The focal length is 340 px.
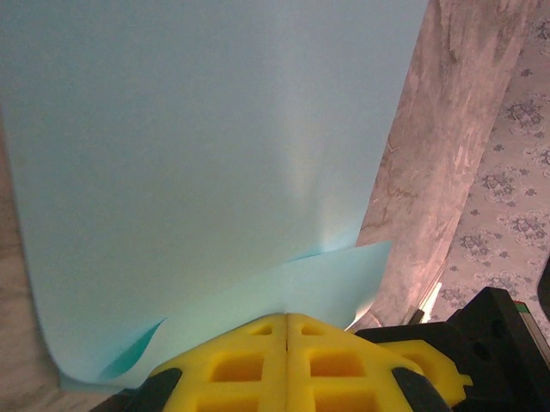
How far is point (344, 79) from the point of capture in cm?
8.5

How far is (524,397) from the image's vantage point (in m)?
0.104

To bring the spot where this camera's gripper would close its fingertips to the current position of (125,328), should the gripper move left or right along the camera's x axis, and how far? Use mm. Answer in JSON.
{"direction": "left", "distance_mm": 26}

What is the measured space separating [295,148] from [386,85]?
0.166 feet

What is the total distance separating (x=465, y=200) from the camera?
1.604ft

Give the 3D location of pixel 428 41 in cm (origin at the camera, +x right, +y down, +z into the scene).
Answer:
(5.8, -6.4, 13.0)

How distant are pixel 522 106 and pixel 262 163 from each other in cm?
60.9

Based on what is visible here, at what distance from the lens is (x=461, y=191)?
40.8cm

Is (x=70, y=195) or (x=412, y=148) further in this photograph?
(x=412, y=148)

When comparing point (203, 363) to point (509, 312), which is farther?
point (509, 312)

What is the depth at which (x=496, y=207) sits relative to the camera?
57.3cm

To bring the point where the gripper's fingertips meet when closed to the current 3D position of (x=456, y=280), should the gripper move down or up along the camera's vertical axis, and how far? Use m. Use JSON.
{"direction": "down", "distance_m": 0.106}

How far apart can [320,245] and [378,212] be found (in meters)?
0.054

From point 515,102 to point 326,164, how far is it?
1.905 feet

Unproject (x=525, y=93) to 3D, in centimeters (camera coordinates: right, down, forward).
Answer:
(37.9, -17.5, 51.3)

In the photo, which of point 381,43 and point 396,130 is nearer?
point 381,43

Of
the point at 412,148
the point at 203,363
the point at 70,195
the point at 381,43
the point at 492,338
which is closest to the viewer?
the point at 70,195

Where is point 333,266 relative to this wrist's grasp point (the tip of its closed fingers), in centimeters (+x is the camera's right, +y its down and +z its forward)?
(1.8, -1.4, 2.6)

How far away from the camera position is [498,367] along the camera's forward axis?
11.3cm

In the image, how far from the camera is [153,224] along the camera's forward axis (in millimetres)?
52

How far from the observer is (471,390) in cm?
10.6

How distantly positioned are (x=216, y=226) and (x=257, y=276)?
23 millimetres

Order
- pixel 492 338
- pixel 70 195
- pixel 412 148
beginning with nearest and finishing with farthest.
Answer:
pixel 70 195 < pixel 492 338 < pixel 412 148

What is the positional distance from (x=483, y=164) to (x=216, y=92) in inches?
24.79

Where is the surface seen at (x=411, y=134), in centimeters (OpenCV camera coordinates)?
(6.0, -3.3, 15.2)

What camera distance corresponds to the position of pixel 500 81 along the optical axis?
37.0 centimetres

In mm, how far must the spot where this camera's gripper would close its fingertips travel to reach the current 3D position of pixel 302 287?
16
